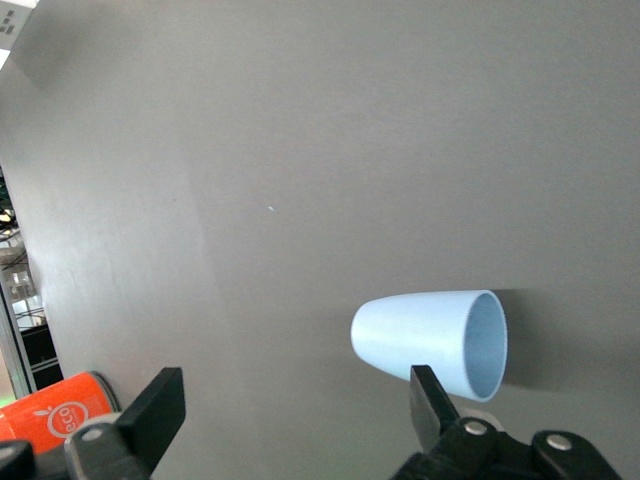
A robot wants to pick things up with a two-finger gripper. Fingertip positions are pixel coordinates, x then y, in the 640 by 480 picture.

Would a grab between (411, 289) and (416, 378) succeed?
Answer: Yes

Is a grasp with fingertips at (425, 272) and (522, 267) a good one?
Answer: No

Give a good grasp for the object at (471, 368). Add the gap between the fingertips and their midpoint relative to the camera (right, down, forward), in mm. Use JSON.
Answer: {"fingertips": [[414, 286], [423, 383]], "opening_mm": 78, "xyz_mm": [74, 71, 300]}

